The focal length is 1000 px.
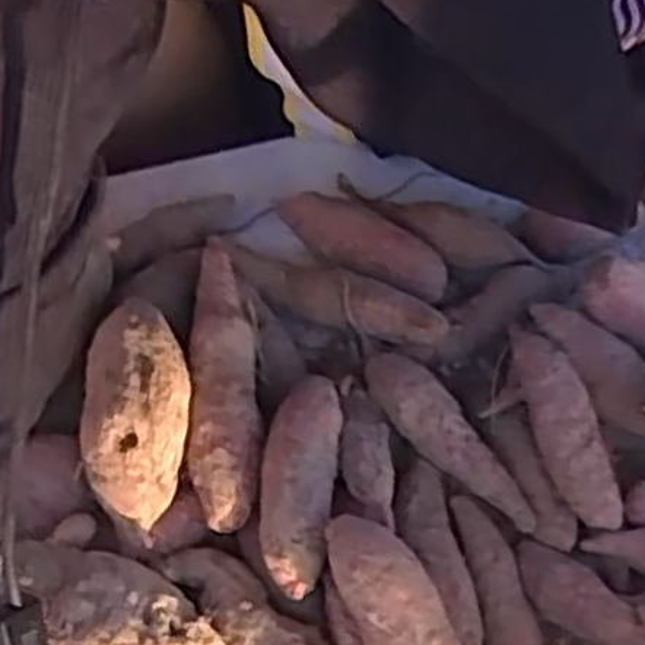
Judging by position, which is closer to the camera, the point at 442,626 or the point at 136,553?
the point at 442,626

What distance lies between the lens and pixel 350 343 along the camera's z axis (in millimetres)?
616

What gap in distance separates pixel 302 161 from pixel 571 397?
0.24 meters

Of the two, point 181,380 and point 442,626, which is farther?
point 181,380

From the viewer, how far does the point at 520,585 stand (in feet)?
1.69

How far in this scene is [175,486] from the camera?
525 millimetres

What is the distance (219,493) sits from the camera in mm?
515

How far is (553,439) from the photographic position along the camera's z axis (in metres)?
0.51

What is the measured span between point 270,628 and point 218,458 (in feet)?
0.30

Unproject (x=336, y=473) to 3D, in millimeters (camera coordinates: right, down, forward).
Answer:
(7, 80, 528)

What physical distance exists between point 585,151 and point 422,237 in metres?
0.29

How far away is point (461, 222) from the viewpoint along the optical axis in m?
0.61

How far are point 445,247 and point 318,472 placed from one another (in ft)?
0.57

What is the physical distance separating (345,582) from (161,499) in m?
0.11

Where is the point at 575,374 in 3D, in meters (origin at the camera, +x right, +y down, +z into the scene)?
(0.136, 0.027, 0.531)

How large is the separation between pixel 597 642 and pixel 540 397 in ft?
0.43

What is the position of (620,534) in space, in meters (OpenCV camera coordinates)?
(0.159, 0.112, 0.513)

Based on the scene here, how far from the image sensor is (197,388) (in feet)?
1.75

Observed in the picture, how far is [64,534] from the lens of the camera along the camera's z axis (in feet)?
1.71

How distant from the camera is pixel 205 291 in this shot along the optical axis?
56.2 centimetres
